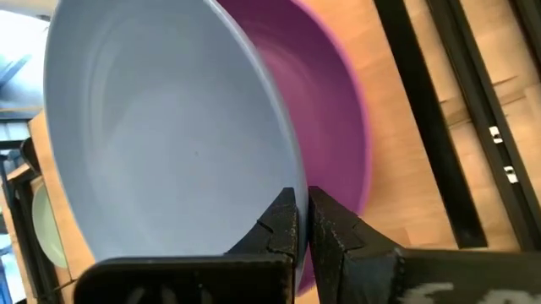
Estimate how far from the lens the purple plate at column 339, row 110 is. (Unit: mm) I'd say 152 mm.
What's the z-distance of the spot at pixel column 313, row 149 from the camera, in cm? That's 17 cm.
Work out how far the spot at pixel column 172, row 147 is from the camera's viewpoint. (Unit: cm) I'd estimate 16 cm.
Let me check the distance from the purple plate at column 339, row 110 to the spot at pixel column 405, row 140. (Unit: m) The distance is about 0.04 m.
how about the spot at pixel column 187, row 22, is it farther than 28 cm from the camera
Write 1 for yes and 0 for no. 0
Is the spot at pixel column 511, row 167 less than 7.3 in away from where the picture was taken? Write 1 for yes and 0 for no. 0
